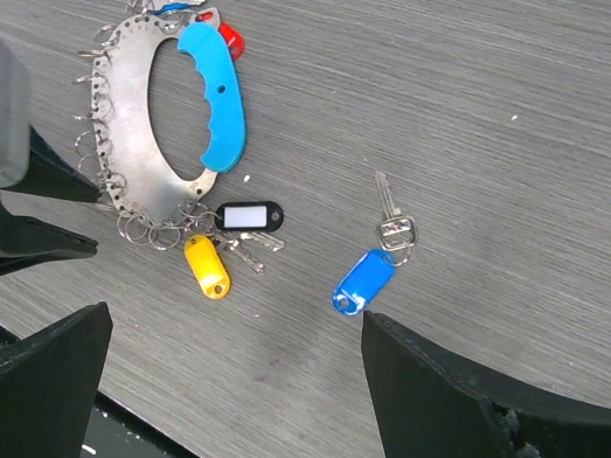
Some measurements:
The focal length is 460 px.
> Suppose the wrist-camera picture is spun 180 degrees. Of the blue tag seen at (x=365, y=280) or the red tag seen at (x=231, y=40), which ends up closer to the image's bottom?
the red tag
> To tow the yellow tag seen at (x=207, y=268) closer to the centre of the photo, which side of it should the rope be tied to, right or left?
right
> If this image were a map with north pointing up, which of the red tag seen at (x=231, y=40) or the yellow tag seen at (x=207, y=268) would lie further north?
the red tag
> Is it true that the yellow tag seen at (x=207, y=268) is anywhere but the right half of the image?
yes
> Would pulling the red tag seen at (x=231, y=40) toward the blue tag seen at (x=365, y=280) mean dragging it to the right in the image?
yes
